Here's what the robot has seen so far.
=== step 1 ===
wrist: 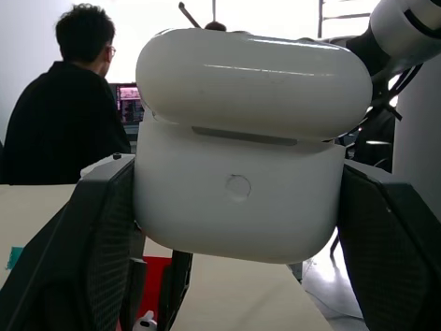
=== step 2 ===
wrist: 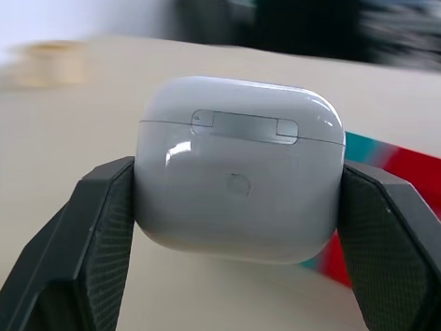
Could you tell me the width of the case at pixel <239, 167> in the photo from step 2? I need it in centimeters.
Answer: 5.1
